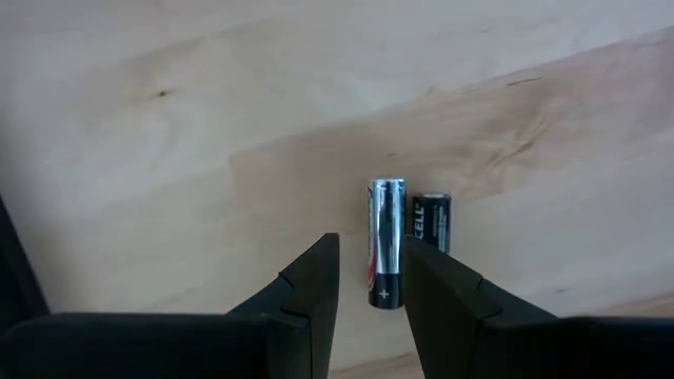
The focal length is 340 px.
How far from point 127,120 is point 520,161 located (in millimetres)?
148

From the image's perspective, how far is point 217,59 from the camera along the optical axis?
12.3cm

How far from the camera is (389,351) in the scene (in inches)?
5.41

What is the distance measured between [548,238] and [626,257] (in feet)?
0.106

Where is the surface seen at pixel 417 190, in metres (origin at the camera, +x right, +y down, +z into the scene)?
(0.029, -0.001, 0.129)

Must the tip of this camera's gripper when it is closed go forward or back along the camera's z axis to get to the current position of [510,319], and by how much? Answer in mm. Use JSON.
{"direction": "back", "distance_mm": 53}

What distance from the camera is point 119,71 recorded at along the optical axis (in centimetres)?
12.4

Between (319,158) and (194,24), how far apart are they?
0.066 m

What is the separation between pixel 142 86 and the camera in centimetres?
12.5

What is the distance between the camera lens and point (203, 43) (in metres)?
0.123

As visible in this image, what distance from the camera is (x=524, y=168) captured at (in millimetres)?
128

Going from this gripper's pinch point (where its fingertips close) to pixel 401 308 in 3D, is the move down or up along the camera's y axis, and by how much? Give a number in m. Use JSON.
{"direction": "down", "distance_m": 0.027}

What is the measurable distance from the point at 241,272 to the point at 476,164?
9.9 centimetres

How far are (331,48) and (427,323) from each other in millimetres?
96

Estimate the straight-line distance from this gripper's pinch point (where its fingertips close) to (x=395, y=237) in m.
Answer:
0.014

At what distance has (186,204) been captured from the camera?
130 millimetres

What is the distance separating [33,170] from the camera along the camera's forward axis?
12.9 cm

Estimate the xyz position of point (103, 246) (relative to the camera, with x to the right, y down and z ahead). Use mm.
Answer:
(-93, 21, 132)

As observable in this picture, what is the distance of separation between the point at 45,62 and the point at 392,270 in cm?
14.7

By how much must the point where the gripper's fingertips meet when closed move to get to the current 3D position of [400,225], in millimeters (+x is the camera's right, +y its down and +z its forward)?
(11, -7, 11)

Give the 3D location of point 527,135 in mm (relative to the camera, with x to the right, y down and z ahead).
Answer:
(69, -21, 126)

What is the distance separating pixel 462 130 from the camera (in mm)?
126
